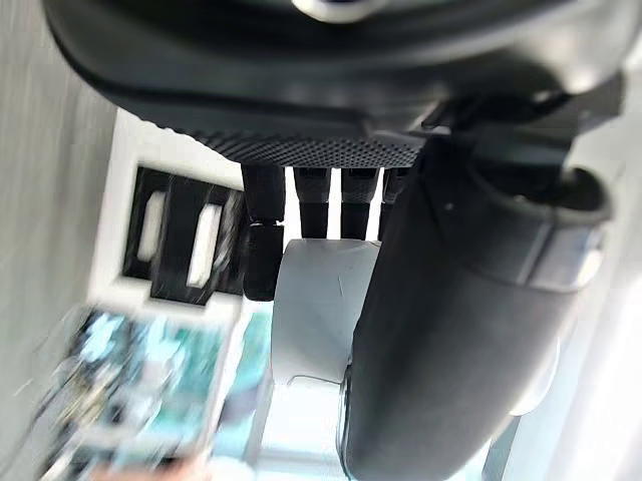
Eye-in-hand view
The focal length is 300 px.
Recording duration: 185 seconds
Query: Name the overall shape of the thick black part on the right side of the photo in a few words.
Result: Roughly cylindrical
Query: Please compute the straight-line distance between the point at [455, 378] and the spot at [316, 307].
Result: Approximately 2.9 inches.
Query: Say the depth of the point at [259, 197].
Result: Approximately 5.3 inches.
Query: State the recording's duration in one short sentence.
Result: The recording lasts 185 seconds.
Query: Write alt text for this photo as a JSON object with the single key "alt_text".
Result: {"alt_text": "Close-up of black robotic hand parts, with a white surface and a blurred room behind them."}
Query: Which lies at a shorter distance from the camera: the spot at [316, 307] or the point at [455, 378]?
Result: The point at [455, 378].
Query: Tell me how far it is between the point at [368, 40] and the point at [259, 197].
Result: Approximately 4.1 inches.
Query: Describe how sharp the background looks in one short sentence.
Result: The background is heavily blurred.
